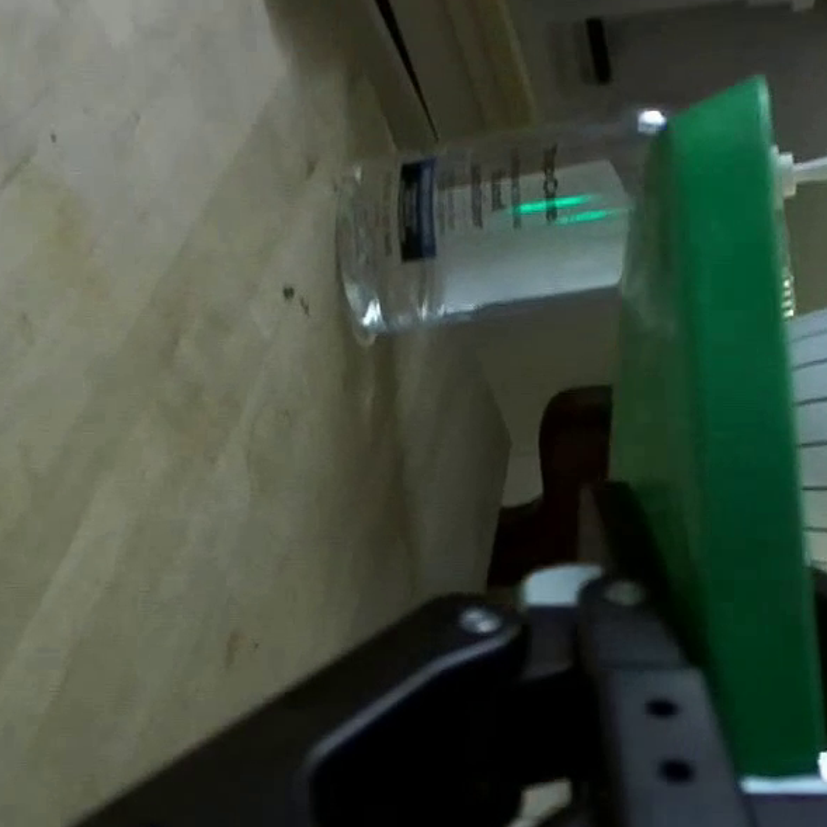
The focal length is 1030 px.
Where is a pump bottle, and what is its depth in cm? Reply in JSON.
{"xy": [499, 229], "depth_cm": 52.2}
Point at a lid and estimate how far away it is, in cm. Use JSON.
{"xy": [737, 351], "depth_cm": 11.3}
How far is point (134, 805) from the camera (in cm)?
9.1
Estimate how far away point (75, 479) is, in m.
0.342
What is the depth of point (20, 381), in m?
0.323
